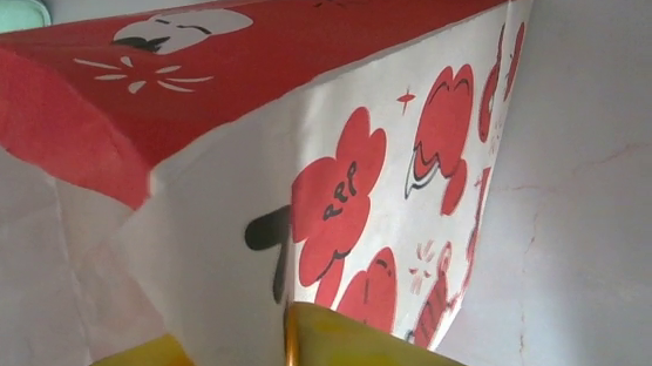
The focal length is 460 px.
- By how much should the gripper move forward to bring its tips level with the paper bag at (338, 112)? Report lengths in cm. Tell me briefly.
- About 2.0 centimetres, forward only.
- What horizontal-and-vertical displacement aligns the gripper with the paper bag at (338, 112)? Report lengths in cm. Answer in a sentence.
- The offset is 1.2 centimetres right and 3.8 centimetres up.
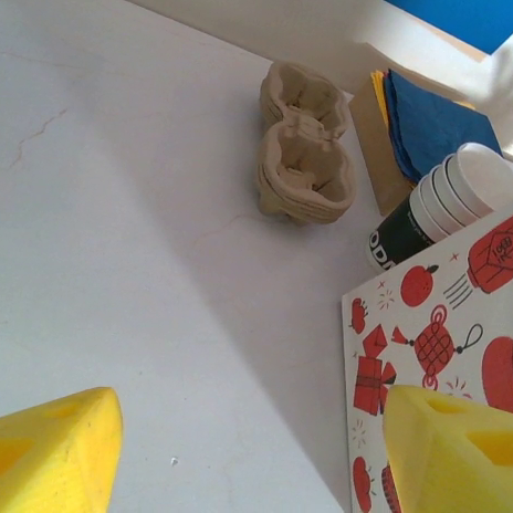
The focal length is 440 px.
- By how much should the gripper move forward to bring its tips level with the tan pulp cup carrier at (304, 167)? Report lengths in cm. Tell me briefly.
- About 41.7 centimetres, forward only.
